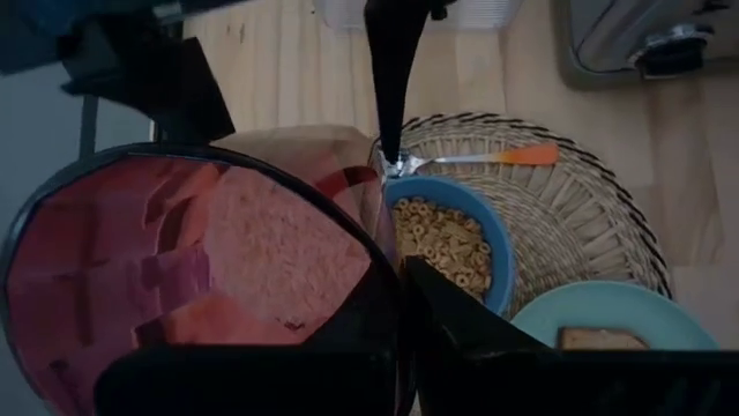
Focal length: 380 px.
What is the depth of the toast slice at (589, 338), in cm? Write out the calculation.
True size ~ 6.6 cm
Opposite edges: (559, 338), (637, 338)
Size in the image = 637 - 559 = 78 px
Distance = focal length * true size / size in the image = 380 * 6.6 / 78 = 32.2 cm
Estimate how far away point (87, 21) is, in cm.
13.1
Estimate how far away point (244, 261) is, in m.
0.143
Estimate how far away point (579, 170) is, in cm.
36.9
